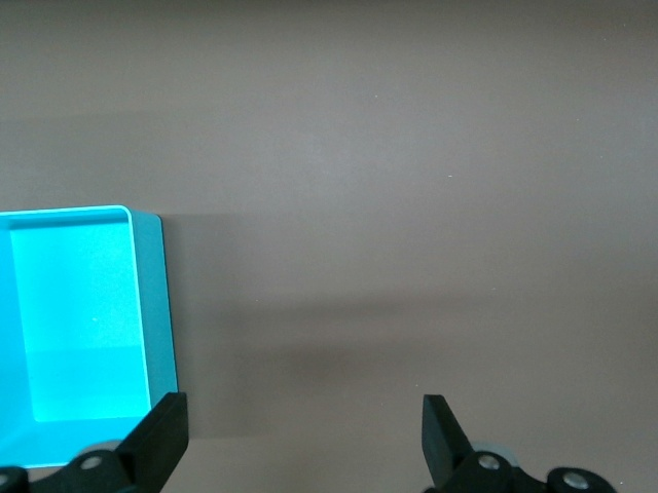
What is the true 3D distance from the surface at (459,108) to the surface at (583,249) in meters?
=> 0.266 metres.
Give me the range from the camera to the tray at (77,309). Use meters.
=> 0.578 metres.
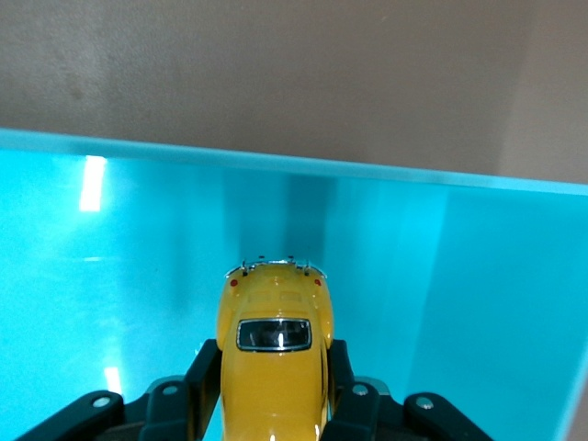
What is the true 3D distance from the car at (275,321) to the surface at (308,350) in meters?
=> 0.015 metres.
Give me the range from the camera to the car at (275,321). Use meters.
=> 0.123 metres.
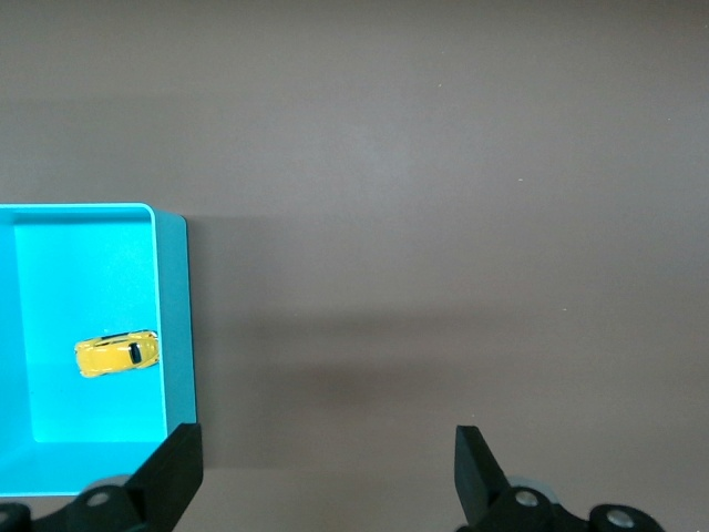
What is the true 3D distance from the yellow beetle car at (116,355) to the teal tray at (178,334) in meters?
=> 0.097 metres.
Give me the range from the camera to the yellow beetle car at (116,355). Use meters.
=> 0.523 metres.
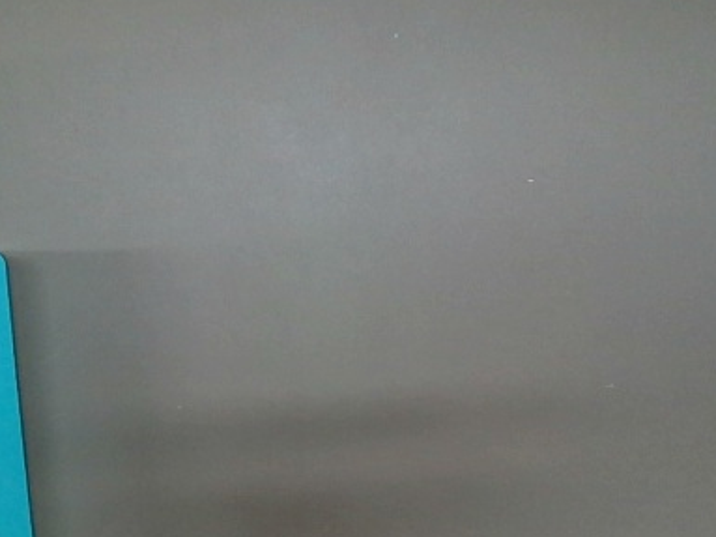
What is the true 3D distance from the surface at (548,494) to the surface at (305,73) in meters?
=> 0.381 metres.
Give me the range from the camera to the surface at (548,494). Use meters.
=> 0.576 metres.
